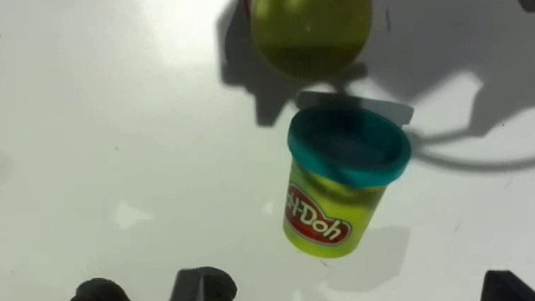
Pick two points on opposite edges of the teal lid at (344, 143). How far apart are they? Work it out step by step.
Actual size ≈ 5.1 cm
Edge pixels: (290, 125), (406, 164)
Size in the image = √((406 - 290)² + (164 - 125)²) = 122 px
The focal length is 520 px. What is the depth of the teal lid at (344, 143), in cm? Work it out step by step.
Depth = focal length · actual size / size in the image = 520 · 5.1 / 122 = 21.7 cm
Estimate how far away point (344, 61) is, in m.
0.172
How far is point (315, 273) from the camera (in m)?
0.296
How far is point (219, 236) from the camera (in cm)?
28.5
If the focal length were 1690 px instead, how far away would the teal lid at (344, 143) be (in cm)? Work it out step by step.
Depth = focal length · actual size / size in the image = 1690 · 5.1 / 122 = 70.6 cm
